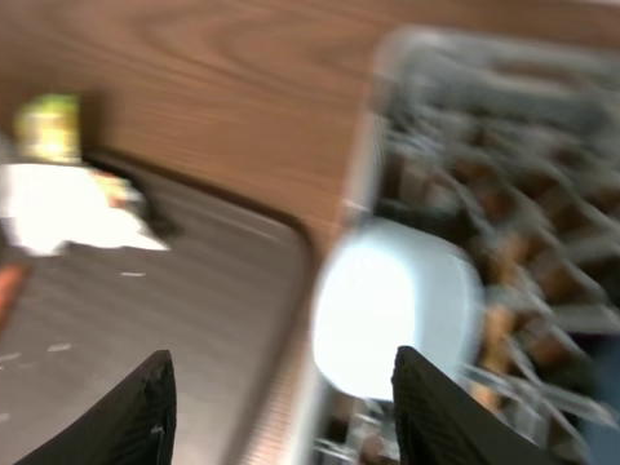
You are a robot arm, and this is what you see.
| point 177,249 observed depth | 0.371 m |
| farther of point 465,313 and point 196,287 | point 196,287 |
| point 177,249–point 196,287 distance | 0.039 m |
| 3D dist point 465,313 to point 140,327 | 0.264 m |
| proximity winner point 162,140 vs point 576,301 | point 576,301 |
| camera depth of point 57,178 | 0.348 m |
